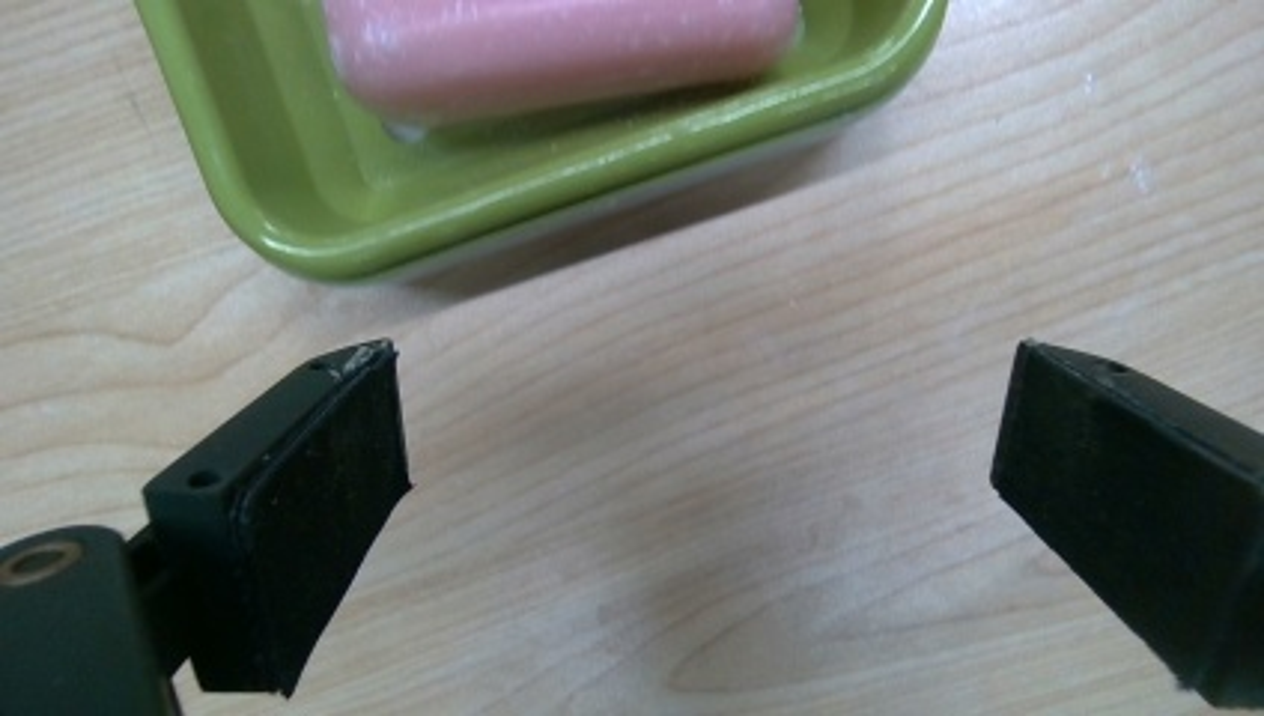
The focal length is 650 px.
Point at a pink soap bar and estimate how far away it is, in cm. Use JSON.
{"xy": [439, 61], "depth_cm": 10.0}
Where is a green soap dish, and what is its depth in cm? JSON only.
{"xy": [356, 204], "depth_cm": 12.9}
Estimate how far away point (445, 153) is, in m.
0.133
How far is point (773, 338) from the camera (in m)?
0.145
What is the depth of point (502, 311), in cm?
14.6
